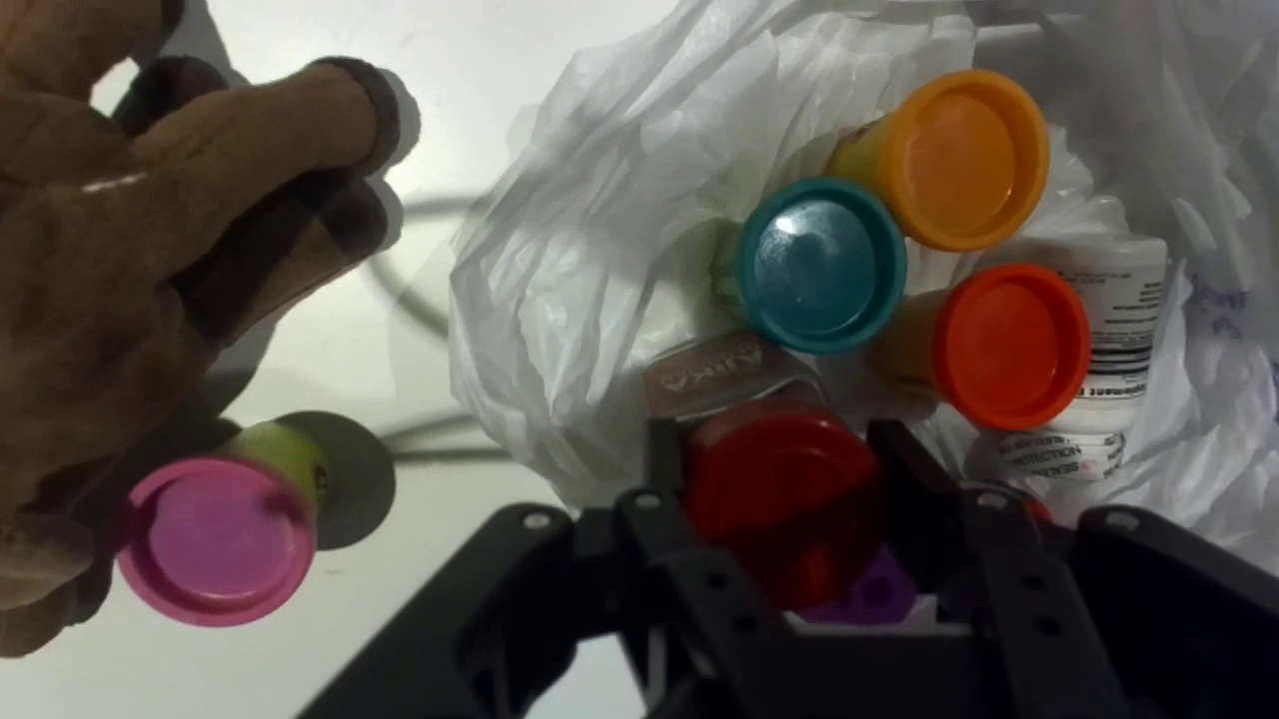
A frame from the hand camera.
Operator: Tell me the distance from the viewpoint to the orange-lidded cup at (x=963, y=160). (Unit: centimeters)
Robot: 21.5
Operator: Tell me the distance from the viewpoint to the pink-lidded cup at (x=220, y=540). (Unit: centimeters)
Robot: 20.9
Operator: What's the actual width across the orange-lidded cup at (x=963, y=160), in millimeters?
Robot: 52
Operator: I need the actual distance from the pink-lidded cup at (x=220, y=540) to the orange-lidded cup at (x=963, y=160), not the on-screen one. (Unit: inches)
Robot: 9.5
